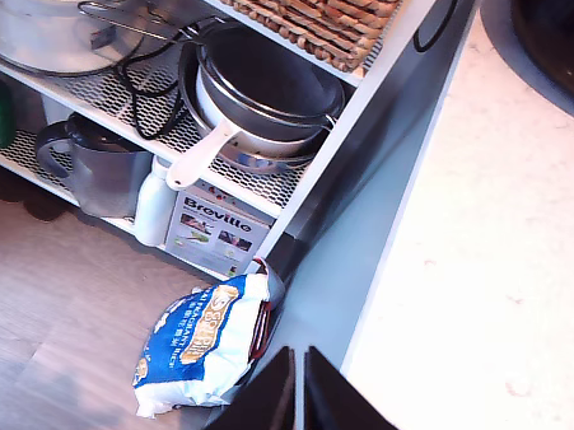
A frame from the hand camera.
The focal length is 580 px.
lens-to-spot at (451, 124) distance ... 491 mm
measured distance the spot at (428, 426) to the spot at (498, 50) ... 367 mm
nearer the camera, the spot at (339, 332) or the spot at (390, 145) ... the spot at (339, 332)
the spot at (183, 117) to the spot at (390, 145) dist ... 349 mm
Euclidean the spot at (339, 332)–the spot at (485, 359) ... 104 mm
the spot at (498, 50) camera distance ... 555 mm
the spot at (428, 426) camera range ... 355 mm
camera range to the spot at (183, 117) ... 928 mm
